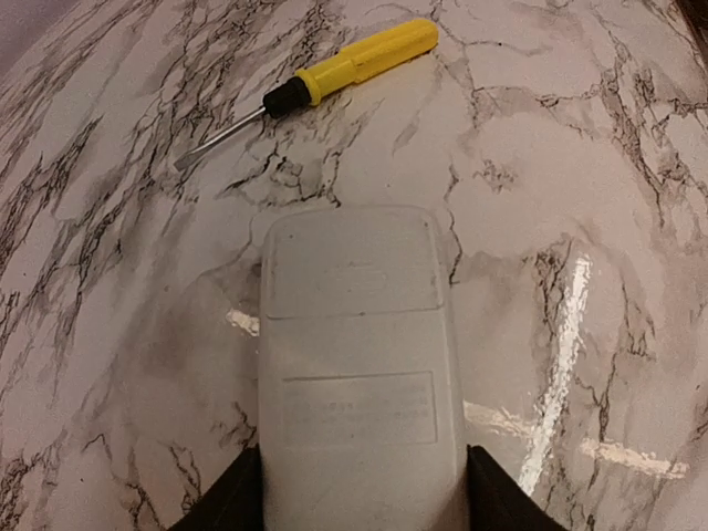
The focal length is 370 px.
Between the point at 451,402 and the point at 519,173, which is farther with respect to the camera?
the point at 519,173

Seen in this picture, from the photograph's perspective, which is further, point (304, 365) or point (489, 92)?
point (489, 92)

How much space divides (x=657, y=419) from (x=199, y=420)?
0.545 feet

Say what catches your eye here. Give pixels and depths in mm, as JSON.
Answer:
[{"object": "white remote control", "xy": [356, 366], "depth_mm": 92}, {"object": "screwdriver", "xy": [344, 69], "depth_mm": 155}, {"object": "compartment cover", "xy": [352, 264], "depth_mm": 103}]

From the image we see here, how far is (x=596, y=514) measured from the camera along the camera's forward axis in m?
0.09

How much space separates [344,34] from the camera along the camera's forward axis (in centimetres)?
18.7

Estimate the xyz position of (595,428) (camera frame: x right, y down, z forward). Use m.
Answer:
(0.080, 0.053, 0.103)

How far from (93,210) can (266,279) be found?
0.13 m

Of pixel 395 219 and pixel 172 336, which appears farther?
pixel 172 336

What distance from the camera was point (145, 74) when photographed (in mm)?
198

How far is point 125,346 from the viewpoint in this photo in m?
0.13

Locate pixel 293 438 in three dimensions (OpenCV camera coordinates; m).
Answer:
(-0.017, 0.041, 0.086)

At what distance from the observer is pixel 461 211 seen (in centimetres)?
13.7

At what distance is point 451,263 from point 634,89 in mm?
165

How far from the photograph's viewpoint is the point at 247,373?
122 mm

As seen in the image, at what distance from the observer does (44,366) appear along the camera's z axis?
0.425 ft

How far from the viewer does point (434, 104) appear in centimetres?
15.9

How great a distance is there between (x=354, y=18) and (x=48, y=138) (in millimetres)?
229
